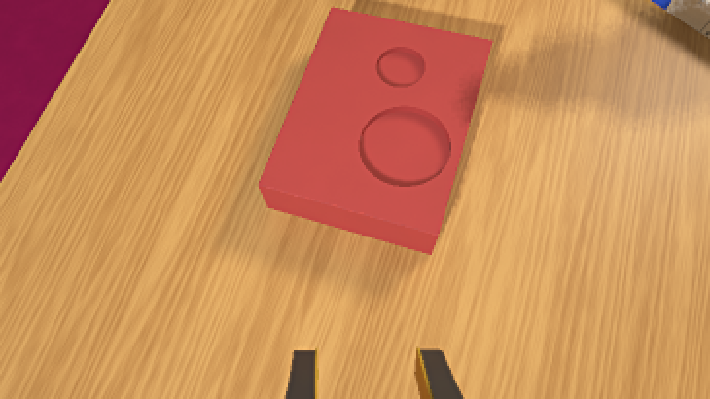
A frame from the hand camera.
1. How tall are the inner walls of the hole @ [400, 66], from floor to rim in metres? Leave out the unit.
0.005
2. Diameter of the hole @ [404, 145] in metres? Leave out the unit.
0.051
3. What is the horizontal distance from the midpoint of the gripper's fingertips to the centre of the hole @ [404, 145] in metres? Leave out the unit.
0.134
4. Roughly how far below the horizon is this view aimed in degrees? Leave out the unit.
66
